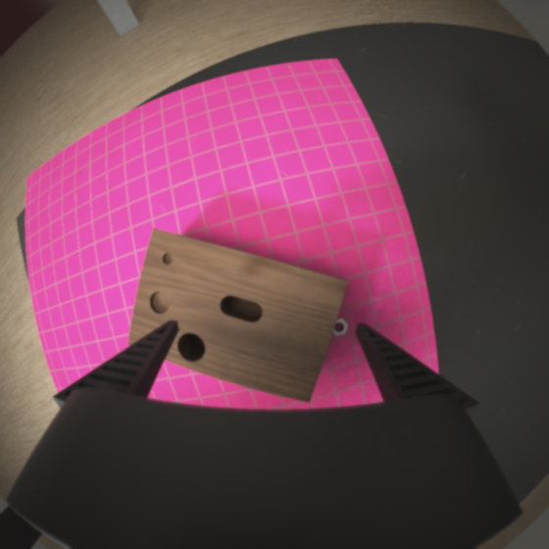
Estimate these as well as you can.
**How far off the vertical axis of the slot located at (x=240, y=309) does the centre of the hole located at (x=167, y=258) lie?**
2.3 inches

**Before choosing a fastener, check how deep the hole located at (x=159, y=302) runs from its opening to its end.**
0.2 inches

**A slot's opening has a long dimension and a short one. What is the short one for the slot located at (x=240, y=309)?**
0.5 inches

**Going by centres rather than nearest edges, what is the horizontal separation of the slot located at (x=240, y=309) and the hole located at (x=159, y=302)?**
2.2 inches

